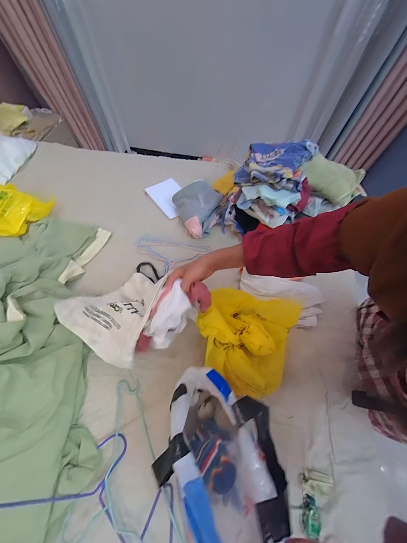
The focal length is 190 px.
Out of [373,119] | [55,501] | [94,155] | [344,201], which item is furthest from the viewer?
[373,119]

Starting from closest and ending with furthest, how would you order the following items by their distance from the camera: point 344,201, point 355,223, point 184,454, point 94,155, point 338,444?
point 355,223
point 184,454
point 338,444
point 344,201
point 94,155

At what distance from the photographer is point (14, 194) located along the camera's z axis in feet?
2.552

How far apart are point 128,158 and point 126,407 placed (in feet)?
3.693

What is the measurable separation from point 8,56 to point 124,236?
1865 mm

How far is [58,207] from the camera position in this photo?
2.717 ft

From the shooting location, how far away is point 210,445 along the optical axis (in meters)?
0.400

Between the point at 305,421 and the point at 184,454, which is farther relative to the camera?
the point at 305,421

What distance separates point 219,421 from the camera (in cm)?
43.5

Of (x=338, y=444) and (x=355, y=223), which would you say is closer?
(x=355, y=223)

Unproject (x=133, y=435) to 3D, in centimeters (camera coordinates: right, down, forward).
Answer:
(-17.7, 41.5, 49.1)

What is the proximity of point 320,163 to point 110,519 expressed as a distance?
1208 millimetres

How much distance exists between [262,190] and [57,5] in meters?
1.586

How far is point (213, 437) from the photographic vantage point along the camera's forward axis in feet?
1.358

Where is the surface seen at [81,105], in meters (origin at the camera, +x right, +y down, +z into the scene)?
(-0.891, -1.213, 1.414)

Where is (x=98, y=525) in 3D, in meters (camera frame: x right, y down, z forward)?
(-0.231, 0.556, 0.424)

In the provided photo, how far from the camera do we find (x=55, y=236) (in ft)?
2.370

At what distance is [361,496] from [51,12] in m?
2.348

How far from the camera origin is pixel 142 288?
0.594 meters

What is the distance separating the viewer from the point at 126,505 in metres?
0.431

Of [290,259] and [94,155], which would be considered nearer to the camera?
[290,259]

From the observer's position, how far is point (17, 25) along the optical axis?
3.604 feet

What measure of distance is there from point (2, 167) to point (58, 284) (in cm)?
77.7
